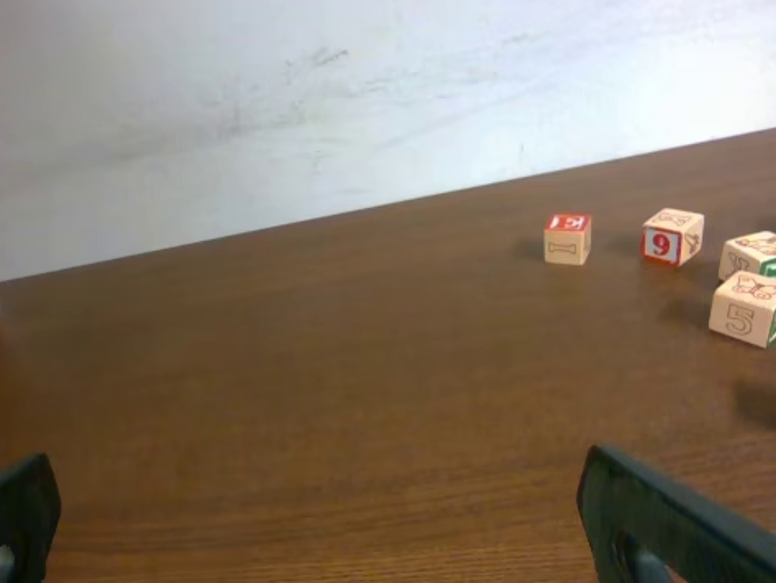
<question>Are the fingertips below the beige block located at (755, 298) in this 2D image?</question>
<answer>Yes.</answer>
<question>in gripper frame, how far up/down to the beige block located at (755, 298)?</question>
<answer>It's 2.6 inches down.</answer>
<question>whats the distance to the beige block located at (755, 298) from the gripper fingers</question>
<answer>Around 12.8 inches, I'd say.</answer>
